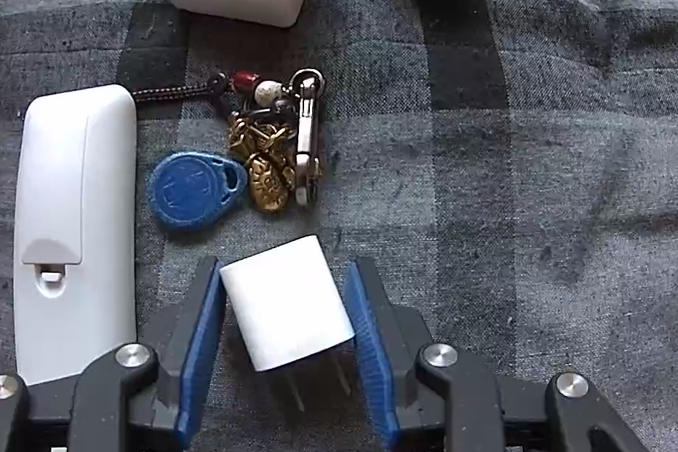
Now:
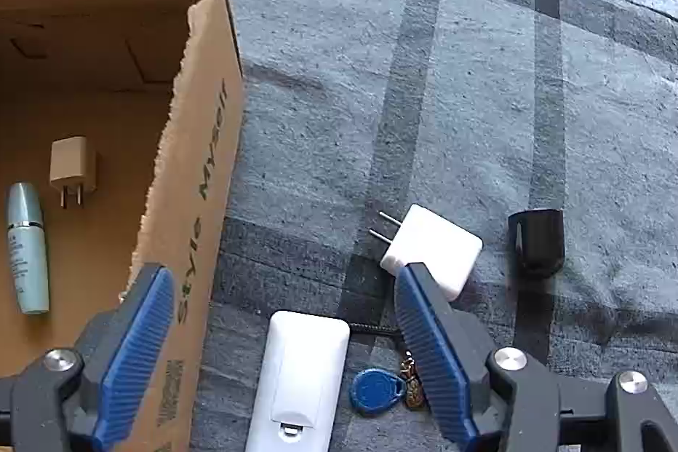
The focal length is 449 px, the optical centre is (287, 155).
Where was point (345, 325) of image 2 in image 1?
[122, 92]
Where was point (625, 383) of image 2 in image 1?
on the gripper
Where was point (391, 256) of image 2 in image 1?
out of view
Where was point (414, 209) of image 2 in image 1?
out of view
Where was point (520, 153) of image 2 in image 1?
out of view
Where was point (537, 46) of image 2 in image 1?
out of view
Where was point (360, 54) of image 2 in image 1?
out of view
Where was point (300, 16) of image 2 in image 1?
out of view
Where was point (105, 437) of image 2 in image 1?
on the gripper
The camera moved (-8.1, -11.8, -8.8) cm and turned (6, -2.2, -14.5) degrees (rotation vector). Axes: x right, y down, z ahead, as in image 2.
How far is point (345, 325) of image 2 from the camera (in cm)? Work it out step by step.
In image 1: (122, 92)
Lens distortion: too large to triangulate
Depth by eye ≈ 24.3 cm
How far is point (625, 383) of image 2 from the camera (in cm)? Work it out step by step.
In image 1: it moves with the camera, so can't triangulate
Depth by eye ≈ 6.1 cm
